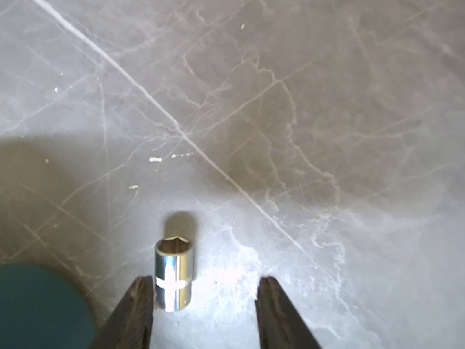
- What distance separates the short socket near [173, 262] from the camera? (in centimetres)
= 13.0
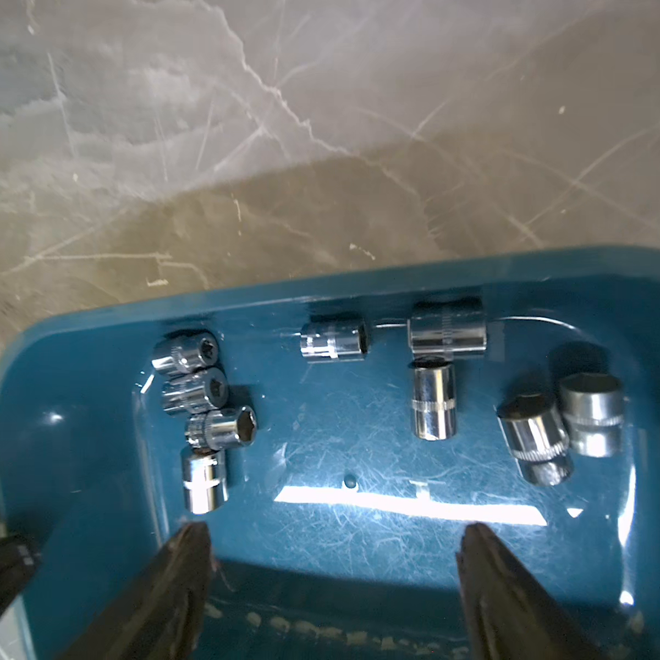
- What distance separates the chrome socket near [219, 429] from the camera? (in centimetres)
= 16.4
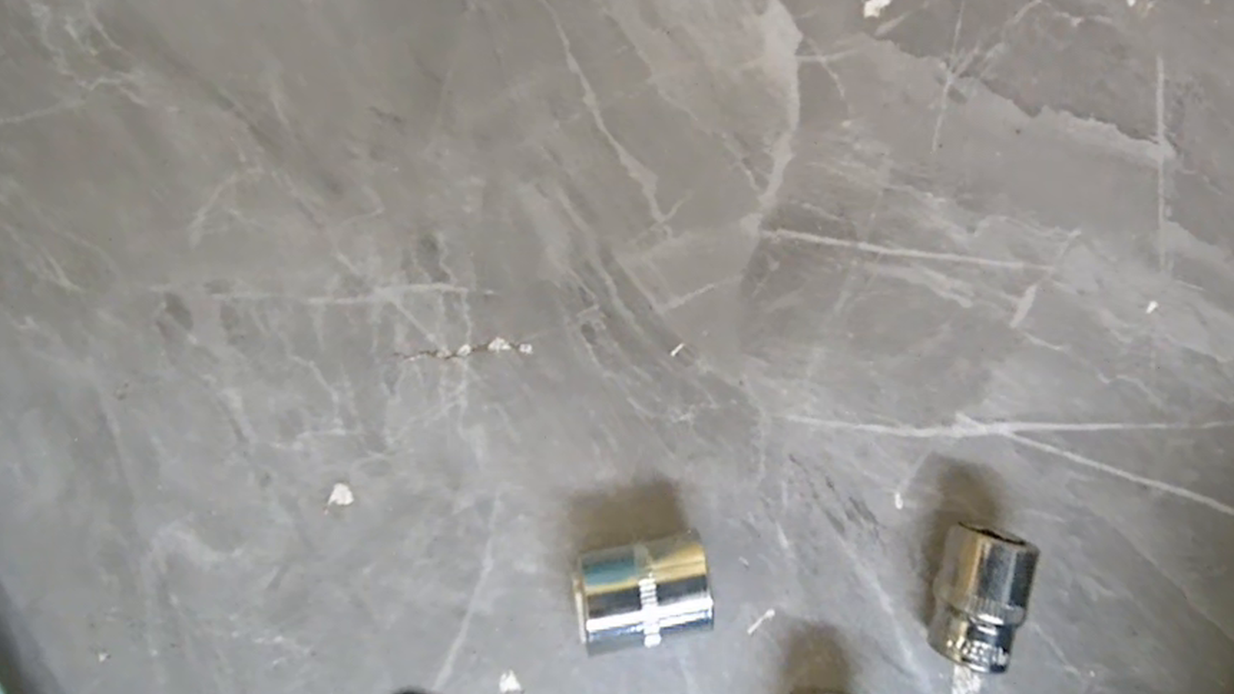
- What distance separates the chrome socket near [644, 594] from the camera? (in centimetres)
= 18.3
